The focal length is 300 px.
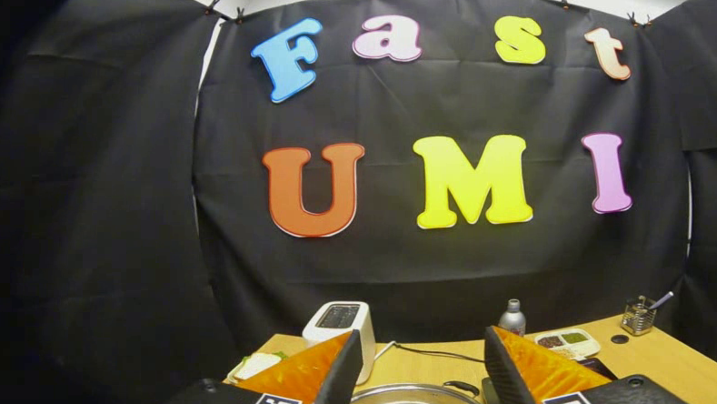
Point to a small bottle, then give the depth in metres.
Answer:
[511,319], 0.487 metres

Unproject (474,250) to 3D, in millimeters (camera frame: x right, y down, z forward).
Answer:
(318, 155, 746)

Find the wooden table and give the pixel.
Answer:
(696, 385)

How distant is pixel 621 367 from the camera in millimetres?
316

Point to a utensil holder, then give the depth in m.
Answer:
(640,318), 0.405 m

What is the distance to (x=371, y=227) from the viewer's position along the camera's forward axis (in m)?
0.80

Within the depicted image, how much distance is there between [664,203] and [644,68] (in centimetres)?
66.2

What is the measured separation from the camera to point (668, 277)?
52.4cm

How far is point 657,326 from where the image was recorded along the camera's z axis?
45.3 centimetres

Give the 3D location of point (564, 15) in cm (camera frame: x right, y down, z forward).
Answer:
(76.3, -89.7, 72.6)

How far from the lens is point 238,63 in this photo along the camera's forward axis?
95.1 centimetres

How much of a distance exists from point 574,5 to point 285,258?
1.59 meters

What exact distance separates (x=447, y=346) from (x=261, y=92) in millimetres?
1052

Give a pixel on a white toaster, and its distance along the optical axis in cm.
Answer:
(341, 326), 54.1 cm

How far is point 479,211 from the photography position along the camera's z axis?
0.77 metres

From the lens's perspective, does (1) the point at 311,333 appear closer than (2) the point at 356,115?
Yes

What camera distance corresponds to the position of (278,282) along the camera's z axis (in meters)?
0.84

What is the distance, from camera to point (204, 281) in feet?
2.77

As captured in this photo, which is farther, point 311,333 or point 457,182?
point 457,182

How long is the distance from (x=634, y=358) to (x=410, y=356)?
1.782ft
